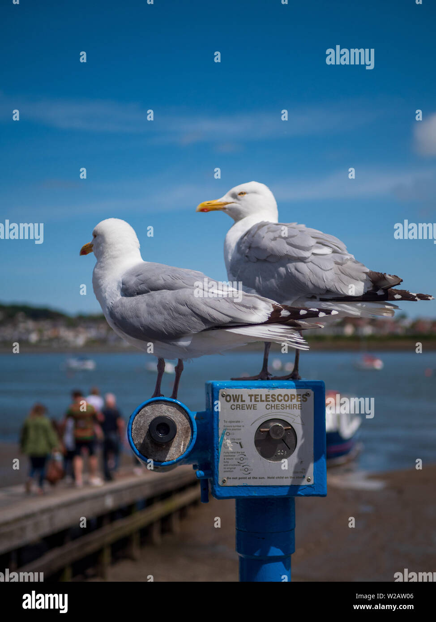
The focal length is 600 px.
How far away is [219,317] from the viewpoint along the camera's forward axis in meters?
3.11

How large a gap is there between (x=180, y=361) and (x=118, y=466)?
1187cm

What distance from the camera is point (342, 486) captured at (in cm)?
2172

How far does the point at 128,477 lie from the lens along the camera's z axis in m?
14.4

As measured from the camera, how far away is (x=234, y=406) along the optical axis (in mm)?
2996

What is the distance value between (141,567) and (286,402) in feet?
40.0

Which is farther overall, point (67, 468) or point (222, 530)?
point (222, 530)

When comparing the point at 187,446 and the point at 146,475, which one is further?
the point at 146,475

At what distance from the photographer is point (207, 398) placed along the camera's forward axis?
128 inches

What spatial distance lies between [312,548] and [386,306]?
1295 centimetres

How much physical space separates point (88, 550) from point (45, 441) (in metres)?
2.38

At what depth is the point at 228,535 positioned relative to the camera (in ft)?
52.4

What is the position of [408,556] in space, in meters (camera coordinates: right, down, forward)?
(4.54, 5.85, 14.20)

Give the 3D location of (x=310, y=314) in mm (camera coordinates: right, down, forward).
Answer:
(474, 17, 3059)

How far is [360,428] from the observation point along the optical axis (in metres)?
40.6

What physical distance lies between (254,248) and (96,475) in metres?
10.4

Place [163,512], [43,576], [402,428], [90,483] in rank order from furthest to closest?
[402,428] > [163,512] > [90,483] > [43,576]

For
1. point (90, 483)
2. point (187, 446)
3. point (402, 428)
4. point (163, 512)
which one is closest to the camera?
point (187, 446)

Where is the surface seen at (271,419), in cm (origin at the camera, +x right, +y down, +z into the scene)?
(27, 55, 300)

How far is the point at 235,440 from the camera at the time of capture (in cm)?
298

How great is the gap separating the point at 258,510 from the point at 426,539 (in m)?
14.1

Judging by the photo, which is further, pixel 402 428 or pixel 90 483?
pixel 402 428

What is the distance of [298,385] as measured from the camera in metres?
3.01
